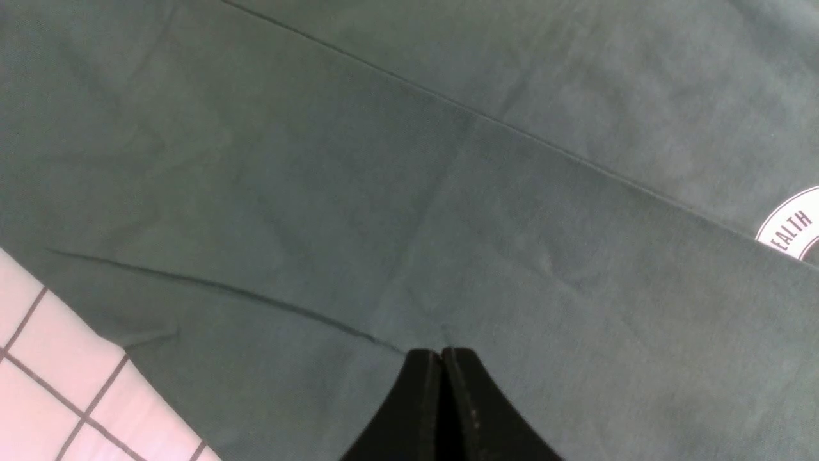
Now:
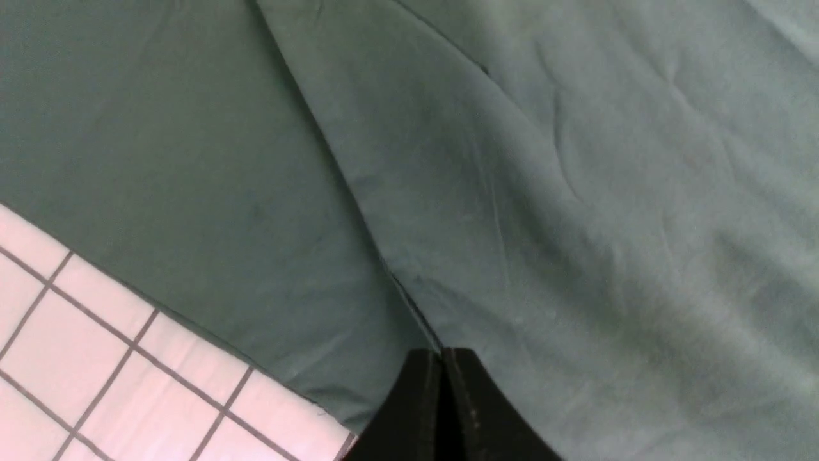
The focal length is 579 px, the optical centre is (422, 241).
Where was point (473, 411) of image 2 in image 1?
on the gripper
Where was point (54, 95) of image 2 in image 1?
[60, 80]
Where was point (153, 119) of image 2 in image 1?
[158, 104]
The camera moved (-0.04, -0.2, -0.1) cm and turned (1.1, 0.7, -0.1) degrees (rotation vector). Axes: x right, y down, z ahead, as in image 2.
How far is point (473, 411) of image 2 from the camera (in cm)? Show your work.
Match in image 1: it moves with the camera, so can't triangulate
Estimated depth ≈ 8.9 cm
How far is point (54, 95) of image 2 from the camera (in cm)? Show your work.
Match in image 1: (60, 80)
Lens distortion: small
Corrected for the turn = (60, 80) rotated by (-1.1, -0.7, 0.1) degrees = (52, 90)
Disparity in y = 90 - 95 = -5 px, too small to triangulate
Estimated depth ≈ 26.6 cm
